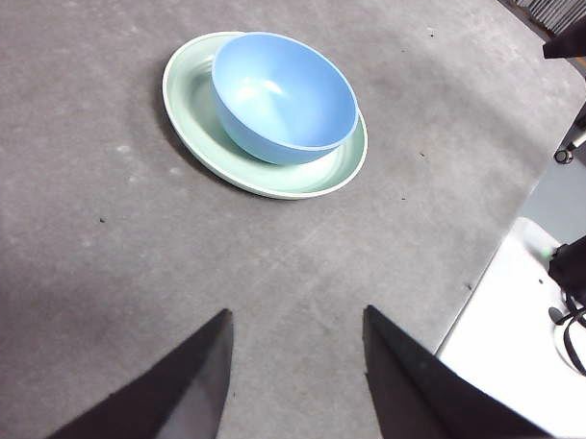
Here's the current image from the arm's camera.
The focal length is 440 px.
closer to viewer the surface at column 269, row 207 vs the bowl @ column 284, row 94: the surface at column 269, row 207
the surface at column 476, row 416 or the plate @ column 191, row 91 in front: the surface at column 476, row 416
farther from viewpoint the surface at column 546, row 94 vs the surface at column 33, row 365: the surface at column 546, row 94
deeper of the surface at column 325, row 263 and the surface at column 213, row 30: the surface at column 213, row 30
range to the surface at column 287, row 24: 21 inches
distance from the surface at column 269, row 207 to the plate @ column 191, row 91: 5 inches
